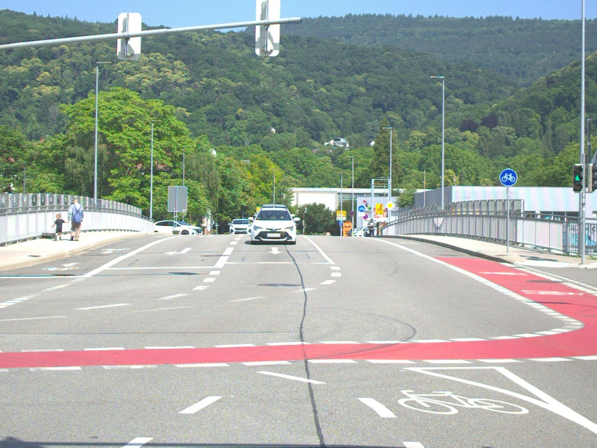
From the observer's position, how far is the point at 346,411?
1000 centimetres

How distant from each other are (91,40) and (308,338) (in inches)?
575

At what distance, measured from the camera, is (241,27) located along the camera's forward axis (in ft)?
92.7

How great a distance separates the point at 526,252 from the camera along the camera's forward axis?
1729 inches

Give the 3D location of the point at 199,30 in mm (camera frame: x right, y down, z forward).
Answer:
(-2203, -4251, 28304)

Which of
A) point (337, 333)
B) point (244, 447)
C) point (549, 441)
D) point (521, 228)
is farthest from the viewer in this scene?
point (521, 228)

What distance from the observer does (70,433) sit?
8.83m

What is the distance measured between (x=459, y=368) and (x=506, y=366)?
0.73m

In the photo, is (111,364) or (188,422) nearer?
(188,422)

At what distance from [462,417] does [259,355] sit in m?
4.34

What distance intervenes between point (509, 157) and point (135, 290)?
863 inches

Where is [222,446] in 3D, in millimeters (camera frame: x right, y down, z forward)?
(-497, 1446, 8374)

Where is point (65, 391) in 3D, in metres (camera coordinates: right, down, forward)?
(-2.00, 1.42, 10.94)

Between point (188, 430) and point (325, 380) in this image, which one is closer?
point (188, 430)

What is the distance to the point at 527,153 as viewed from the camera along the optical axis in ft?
144

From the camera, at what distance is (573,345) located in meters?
16.2

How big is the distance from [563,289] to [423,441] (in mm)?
20215

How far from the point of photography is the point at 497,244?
50.4 m

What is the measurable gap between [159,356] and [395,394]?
355cm

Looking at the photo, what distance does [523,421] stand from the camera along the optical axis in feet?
32.2

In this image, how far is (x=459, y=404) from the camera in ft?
35.0

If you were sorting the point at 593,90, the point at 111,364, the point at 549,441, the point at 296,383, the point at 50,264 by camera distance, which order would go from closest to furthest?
the point at 549,441, the point at 296,383, the point at 111,364, the point at 50,264, the point at 593,90
